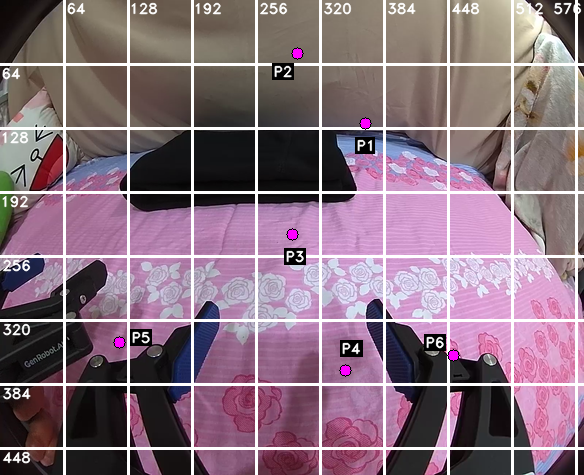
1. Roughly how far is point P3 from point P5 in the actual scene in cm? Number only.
18.6
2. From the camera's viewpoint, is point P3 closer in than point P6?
no
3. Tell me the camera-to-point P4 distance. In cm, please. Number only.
12.5
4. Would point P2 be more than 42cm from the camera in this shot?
no
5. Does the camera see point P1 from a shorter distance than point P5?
no
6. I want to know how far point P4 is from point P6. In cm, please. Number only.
8.9
